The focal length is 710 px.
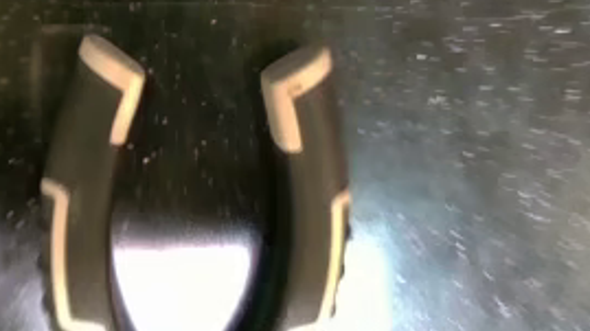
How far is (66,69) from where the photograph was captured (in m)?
0.13

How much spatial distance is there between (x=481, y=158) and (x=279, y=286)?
0.170ft

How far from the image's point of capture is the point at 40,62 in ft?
0.42

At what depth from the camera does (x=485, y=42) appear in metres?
0.15

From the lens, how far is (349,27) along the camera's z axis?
0.474 ft

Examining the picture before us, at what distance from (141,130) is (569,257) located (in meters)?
0.10

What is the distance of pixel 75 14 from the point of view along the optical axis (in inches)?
5.08

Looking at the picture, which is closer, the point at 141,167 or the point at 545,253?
the point at 141,167

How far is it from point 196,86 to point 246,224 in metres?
0.03

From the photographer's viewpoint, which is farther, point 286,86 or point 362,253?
point 362,253

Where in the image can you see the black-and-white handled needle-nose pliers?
[84, 261]

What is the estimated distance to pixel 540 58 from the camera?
0.16m

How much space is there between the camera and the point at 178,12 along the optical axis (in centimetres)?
13.4

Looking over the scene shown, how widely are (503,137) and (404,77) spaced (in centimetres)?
2.6

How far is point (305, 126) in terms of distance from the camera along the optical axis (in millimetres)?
130

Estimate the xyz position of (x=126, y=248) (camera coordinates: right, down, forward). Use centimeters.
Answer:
(-3.5, 1.7, 14.2)

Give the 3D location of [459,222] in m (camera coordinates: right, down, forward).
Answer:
(0.034, 0.012, 0.160)

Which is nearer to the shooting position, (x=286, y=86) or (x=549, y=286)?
(x=286, y=86)
